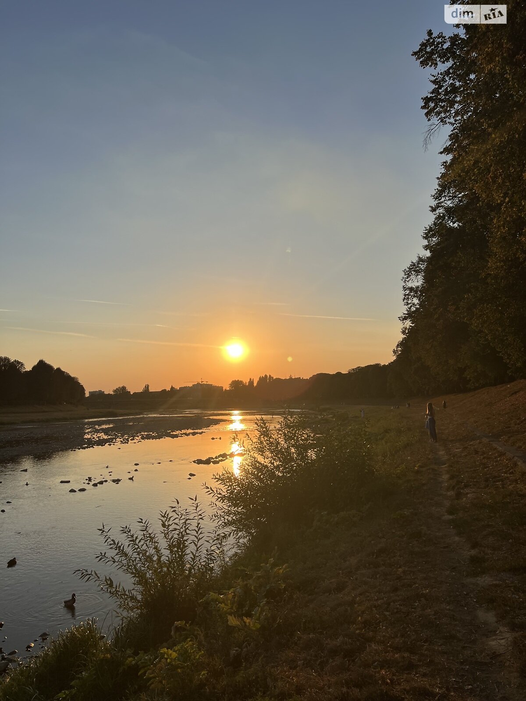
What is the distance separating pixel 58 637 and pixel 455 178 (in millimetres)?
17594

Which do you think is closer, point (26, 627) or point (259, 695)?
point (259, 695)

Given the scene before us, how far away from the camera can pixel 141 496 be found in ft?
73.3

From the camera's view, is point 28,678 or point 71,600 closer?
point 28,678

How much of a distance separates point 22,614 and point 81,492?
46.1 feet

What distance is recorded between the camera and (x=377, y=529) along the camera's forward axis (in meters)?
11.6

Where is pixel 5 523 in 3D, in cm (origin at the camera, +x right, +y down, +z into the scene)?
(-1001, 672, 1841)

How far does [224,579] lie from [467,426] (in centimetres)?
2234

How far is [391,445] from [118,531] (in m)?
15.0

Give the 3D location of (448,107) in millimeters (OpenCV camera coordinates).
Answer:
(6718, -8796, 17172)

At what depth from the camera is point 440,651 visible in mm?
5922

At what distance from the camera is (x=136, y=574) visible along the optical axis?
30.5 ft

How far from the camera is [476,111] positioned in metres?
15.7

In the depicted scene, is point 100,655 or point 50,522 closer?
point 100,655

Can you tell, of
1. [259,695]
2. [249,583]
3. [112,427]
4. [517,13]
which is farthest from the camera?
[112,427]

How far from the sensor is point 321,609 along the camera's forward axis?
26.0 feet

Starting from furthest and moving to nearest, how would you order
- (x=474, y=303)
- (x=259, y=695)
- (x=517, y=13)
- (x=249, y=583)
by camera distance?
1. (x=474, y=303)
2. (x=517, y=13)
3. (x=249, y=583)
4. (x=259, y=695)

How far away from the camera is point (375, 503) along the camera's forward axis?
1399cm

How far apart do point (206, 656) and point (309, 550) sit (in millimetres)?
5002

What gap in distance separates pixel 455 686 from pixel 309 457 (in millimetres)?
10501

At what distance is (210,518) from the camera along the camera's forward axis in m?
17.0

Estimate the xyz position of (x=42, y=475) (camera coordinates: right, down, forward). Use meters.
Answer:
(-14.13, 7.98, 30.38)

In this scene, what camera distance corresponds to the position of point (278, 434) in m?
16.8
